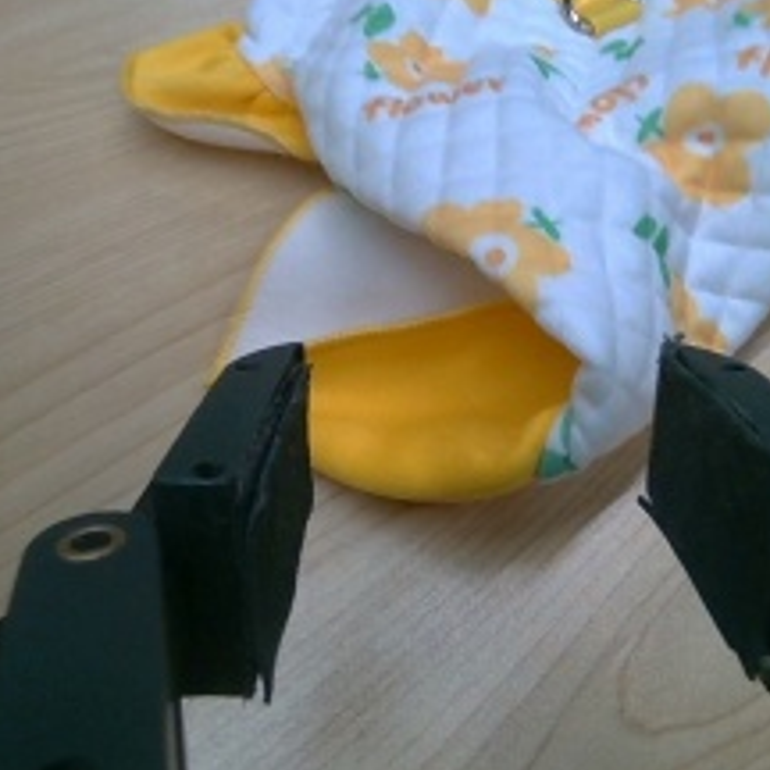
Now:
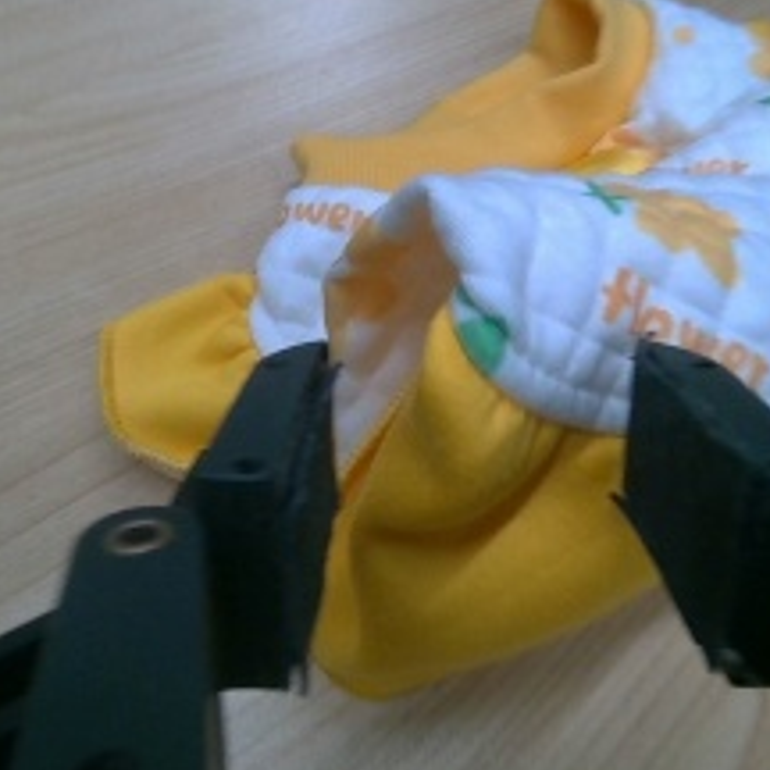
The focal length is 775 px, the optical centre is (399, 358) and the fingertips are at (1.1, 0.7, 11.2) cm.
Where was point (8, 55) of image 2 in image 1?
[95, 8]
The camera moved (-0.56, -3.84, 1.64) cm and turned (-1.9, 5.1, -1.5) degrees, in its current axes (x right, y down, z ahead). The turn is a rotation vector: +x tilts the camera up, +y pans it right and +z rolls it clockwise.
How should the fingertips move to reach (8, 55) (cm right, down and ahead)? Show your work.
Same point in image 1: (95, 8)
Lens distortion: small
Corrected for the turn = (95, 8) rotated by (1.9, -5.1, 1.5) degrees = (17, -48)
Parallax in y = -48 - 55 = -103 px
Pixels from centre = -48 - 358 = -406 px
Depth = (focal length * move down - pixels from centre * move ahead) / parallax = (775 * (-3.84) - (-406) * 1.64) / (-103) = (-2976 - (-665.84)) / (-103) = -2310.16 / (-103) = 22.4 cm
Right of the camera ≈ -11.4 cm
Down from the camera ≈ -8.9 cm
From the fingertips = (right, down, depth) - fingertips = (-11.4, -8.9, 22.4) - (1.1, 0.7, 11.2) = (-12.5, -9.6, 11.2) cm
Between the fingers? no
